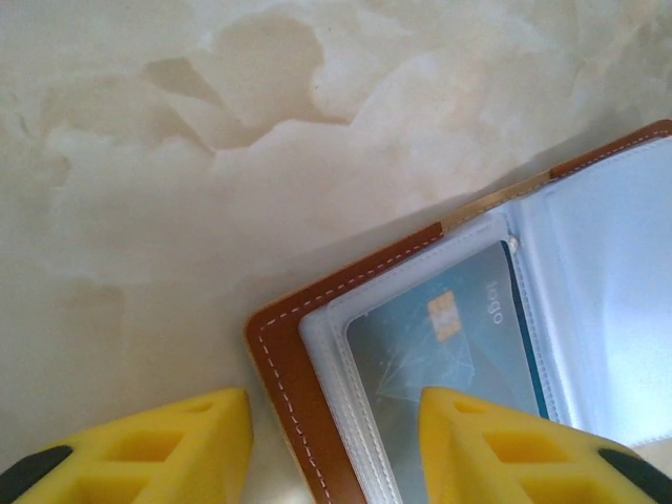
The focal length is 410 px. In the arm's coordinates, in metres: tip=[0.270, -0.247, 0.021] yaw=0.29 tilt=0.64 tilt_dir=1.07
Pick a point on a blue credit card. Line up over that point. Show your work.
Blue credit card: pixel (454, 333)
Where the gripper would land: (332, 406)
Error right in the image ≈ 0.031 m
Error up in the image ≈ 0.015 m
Image right, in the arm's axes = (cos(yaw), sin(yaw)) = (cos(0.29), sin(0.29)) = (0.958, 0.286)
Image up, in the arm's axes = (-sin(yaw), cos(yaw)) = (-0.286, 0.958)
Move = error right * image right + error up * image up = 0.031 * (0.958, 0.286) + 0.015 * (-0.286, 0.958) = (0.025, 0.023) m
New position = tip + move = (0.270, -0.247) + (0.025, 0.023) = (0.295, -0.224) m
Distance to move = sqrt(0.025^2 + 0.023^2) = 0.034 m
Lined up to begin with (within 0.02 m)? 0.034 >= 0.02, so no
